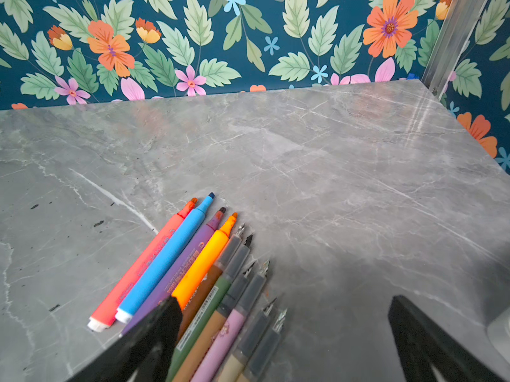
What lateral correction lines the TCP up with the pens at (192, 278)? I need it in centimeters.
The off-center distance of the pens at (192, 278) from the gripper centerline is 7.3 centimeters to the left.
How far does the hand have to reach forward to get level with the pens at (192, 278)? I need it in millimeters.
Projected onto the approach axis, the distance from the fingertips to the pens at (192, 278) comes to 63 millimeters.
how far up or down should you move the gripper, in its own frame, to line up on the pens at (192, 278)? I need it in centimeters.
The TCP, moving up or down in the gripper's frame to center on the pens at (192, 278), needs to go 5.5 centimeters down.
